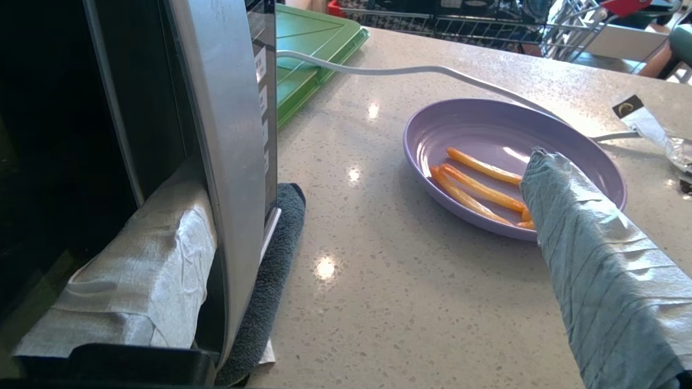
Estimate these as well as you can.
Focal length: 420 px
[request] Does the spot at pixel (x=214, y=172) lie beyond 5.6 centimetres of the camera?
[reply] yes
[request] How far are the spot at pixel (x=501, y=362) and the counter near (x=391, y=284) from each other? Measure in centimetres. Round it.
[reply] I get 9 centimetres.
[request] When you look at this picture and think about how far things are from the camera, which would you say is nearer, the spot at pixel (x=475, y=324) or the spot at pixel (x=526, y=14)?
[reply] The closer one is the spot at pixel (x=475, y=324).
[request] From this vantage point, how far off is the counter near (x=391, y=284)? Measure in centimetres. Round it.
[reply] About 31 centimetres.
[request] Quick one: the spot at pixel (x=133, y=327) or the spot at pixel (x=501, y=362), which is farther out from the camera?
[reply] I'd go with the spot at pixel (x=501, y=362).
